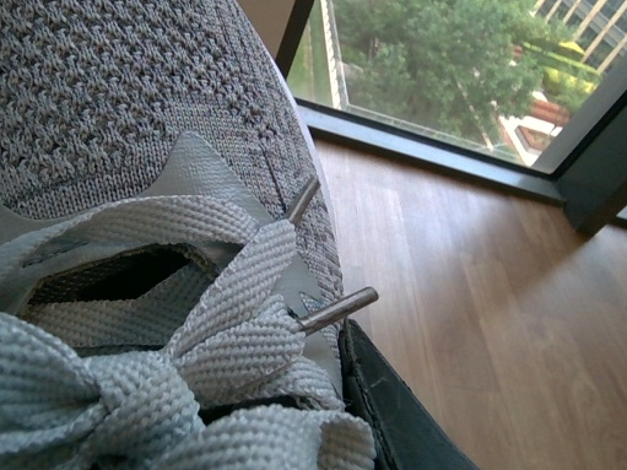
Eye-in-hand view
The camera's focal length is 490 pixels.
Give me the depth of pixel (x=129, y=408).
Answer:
That's 6.0 centimetres.
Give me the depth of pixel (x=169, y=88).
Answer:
That's 9.4 centimetres.
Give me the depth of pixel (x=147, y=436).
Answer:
That's 6.1 centimetres.
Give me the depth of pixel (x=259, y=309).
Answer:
That's 7.4 centimetres.
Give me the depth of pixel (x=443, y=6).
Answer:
That's 90.6 centimetres.
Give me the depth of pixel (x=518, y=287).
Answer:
That's 96.4 centimetres.
